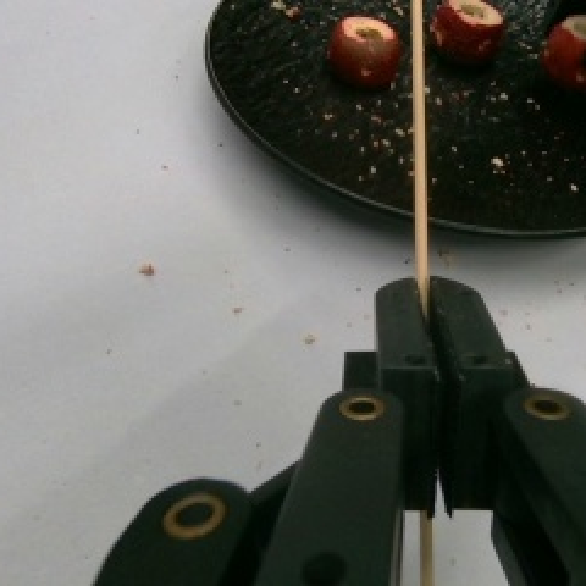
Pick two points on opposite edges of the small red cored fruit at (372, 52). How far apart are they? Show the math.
Physical span ≈ 3.0 cm
Edges: (328, 52), (401, 52)
Apparent span = 401 - 328 = 73 px
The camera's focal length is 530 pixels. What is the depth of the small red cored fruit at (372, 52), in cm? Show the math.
Distance = focal length · physical span / apparent span = 530 · 3.0 / 73 = 21.8 cm
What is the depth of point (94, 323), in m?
0.154
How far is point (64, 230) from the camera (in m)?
0.172
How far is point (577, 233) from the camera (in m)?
0.166
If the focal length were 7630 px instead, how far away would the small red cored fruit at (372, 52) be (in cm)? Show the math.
Distance = focal length · physical span / apparent span = 7630 · 3.0 / 73 = 313.6 cm
